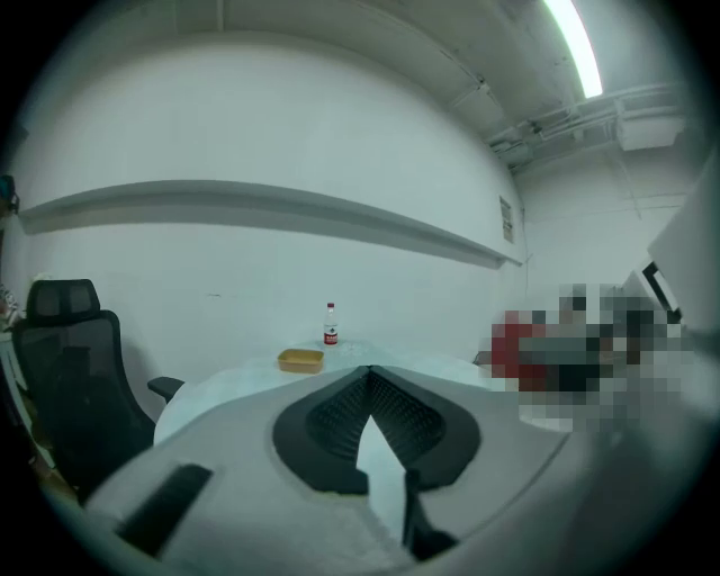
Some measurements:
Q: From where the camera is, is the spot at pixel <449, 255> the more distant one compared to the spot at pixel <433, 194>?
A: Yes
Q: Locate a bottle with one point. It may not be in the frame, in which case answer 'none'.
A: <329, 325>
